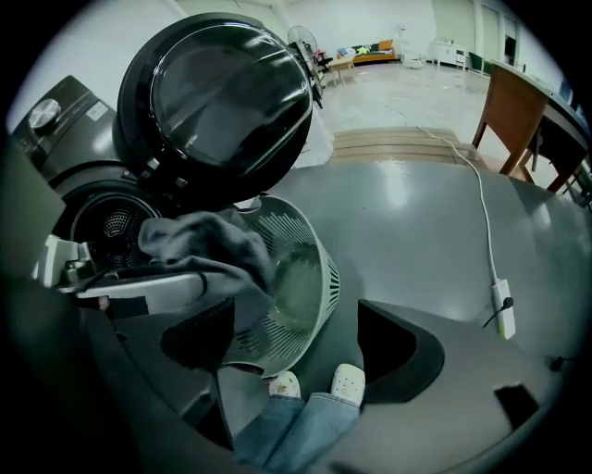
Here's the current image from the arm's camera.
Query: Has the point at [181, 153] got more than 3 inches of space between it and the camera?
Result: Yes.
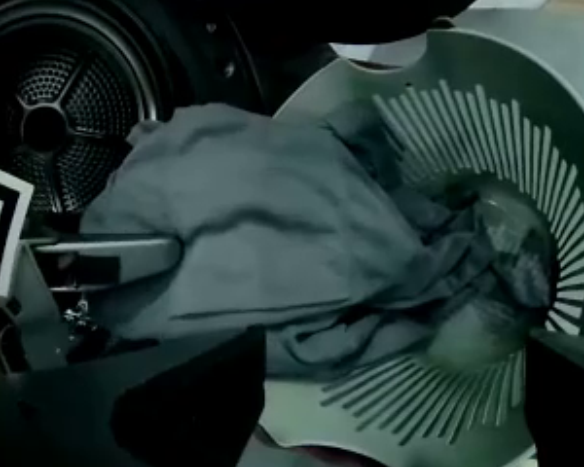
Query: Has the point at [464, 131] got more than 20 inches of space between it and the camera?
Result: No.
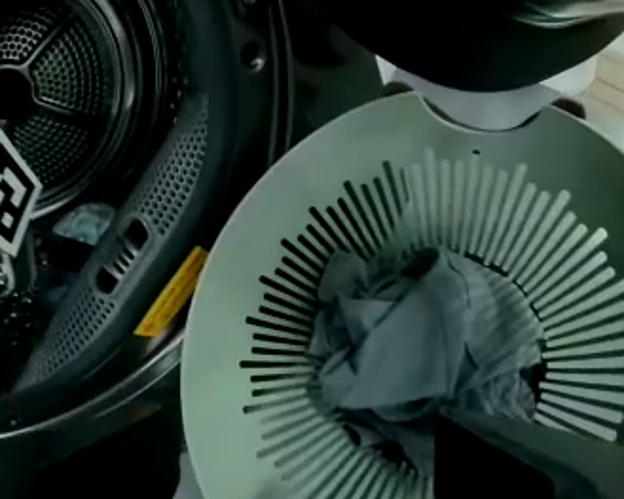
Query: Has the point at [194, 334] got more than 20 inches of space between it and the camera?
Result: No.
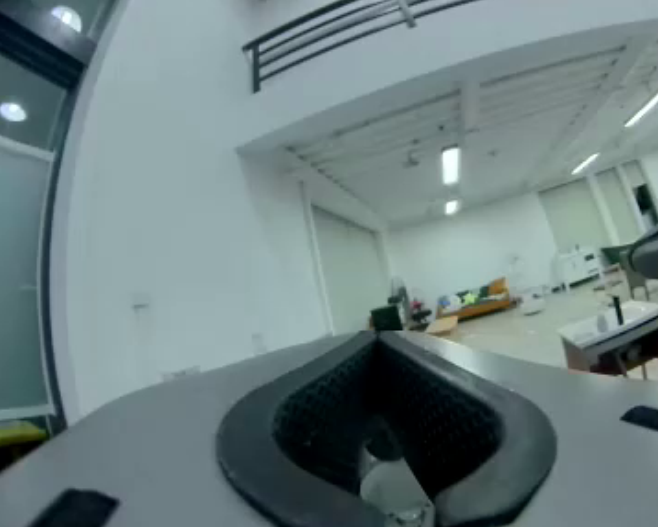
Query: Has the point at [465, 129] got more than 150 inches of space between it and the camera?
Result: No.
